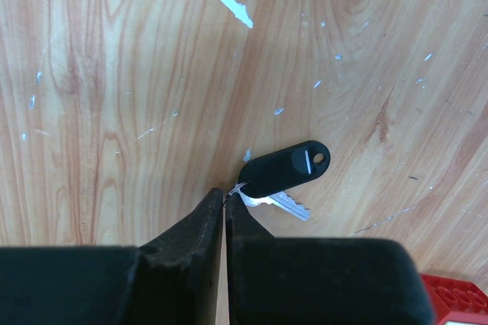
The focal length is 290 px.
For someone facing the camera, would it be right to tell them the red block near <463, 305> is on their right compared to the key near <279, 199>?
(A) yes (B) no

(B)

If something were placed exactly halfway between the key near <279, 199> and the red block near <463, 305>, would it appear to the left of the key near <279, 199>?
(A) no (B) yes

(A)

